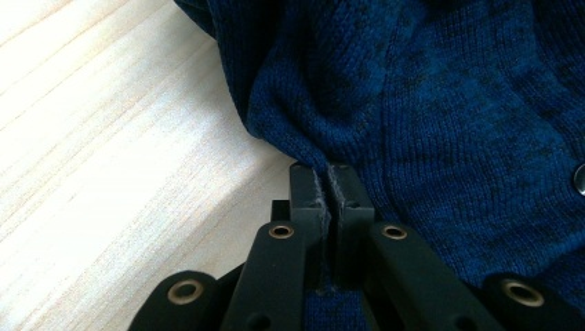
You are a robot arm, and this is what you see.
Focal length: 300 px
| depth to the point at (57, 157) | 0.107 m |
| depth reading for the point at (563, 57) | 0.120 m |
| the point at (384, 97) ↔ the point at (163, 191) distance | 0.087 m |
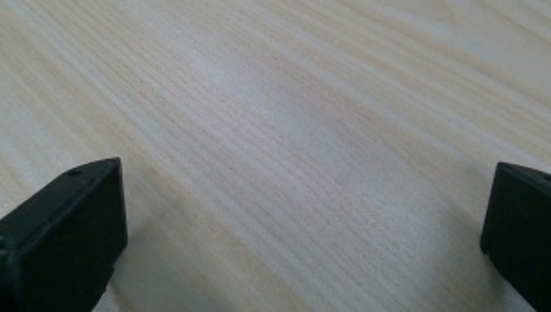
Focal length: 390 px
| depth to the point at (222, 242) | 0.102 m |
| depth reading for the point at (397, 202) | 0.107 m |
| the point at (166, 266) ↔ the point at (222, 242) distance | 0.015 m |
